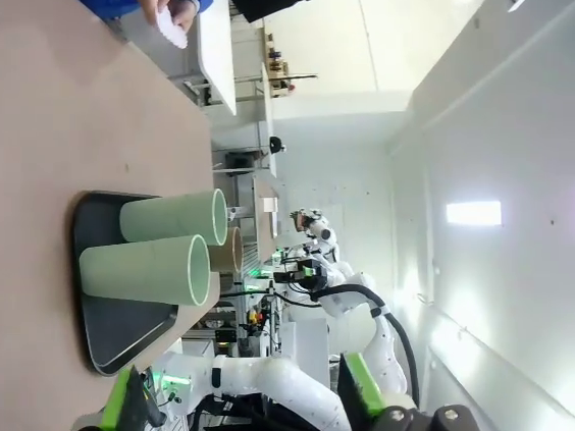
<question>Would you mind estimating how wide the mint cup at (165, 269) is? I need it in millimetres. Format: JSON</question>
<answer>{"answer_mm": 72}</answer>
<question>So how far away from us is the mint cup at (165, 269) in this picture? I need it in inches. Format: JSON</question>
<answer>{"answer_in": 16.1}</answer>
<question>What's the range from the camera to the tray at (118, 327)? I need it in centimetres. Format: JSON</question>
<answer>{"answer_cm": 53.6}</answer>
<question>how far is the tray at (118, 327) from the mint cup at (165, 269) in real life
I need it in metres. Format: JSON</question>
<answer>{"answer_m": 0.196}</answer>
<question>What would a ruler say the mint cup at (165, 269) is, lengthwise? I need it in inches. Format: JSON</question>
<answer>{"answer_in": 6.7}</answer>
